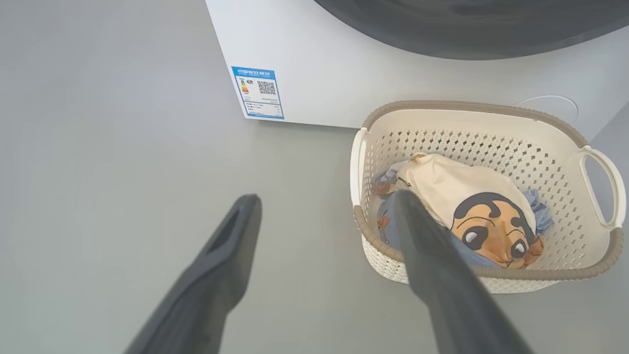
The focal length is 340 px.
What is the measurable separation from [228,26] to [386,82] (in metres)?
0.22

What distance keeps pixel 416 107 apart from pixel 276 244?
10.48 inches

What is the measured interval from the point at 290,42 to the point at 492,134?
0.30 metres

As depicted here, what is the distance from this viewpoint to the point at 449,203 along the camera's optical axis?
41.9 cm

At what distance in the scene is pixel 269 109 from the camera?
0.55 meters

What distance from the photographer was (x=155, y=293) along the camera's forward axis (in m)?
0.46

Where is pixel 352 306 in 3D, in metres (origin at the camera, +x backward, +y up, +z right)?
(-0.439, -0.161, 0.049)

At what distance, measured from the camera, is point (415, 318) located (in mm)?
427

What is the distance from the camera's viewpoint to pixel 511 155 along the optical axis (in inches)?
18.12

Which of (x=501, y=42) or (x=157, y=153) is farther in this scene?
(x=157, y=153)

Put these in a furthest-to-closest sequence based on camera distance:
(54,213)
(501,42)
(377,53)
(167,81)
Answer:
1. (167,81)
2. (54,213)
3. (377,53)
4. (501,42)

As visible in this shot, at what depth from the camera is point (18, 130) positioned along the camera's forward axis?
2.037 ft

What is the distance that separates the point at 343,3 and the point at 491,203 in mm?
288

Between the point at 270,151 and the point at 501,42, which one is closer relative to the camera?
the point at 501,42

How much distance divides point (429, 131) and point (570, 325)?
296mm

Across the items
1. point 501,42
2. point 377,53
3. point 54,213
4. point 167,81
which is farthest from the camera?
point 167,81

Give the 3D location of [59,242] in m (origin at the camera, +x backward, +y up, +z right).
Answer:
(-0.506, -0.092, -0.362)

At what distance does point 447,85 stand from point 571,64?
15.0 cm

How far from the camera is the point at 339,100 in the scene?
1.668 feet

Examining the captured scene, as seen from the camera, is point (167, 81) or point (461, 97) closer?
point (461, 97)

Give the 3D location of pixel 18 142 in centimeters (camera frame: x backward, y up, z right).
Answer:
(-60.7, 6.1, -52.1)

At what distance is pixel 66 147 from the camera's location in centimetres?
59.5

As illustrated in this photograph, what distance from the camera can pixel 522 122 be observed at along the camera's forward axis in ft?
1.38
